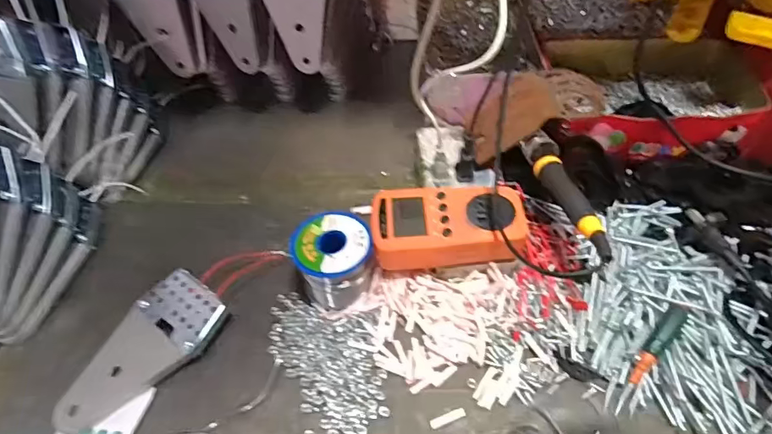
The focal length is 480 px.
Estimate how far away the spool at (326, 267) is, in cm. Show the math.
Edge pixels: (331, 211), (331, 310)
Real span: about 8.6 cm
Span in the image = 310 - 211 = 99 px
Depth = focal length * real span / span in the image = 480 * 8.6 / 99 = 41.7 cm
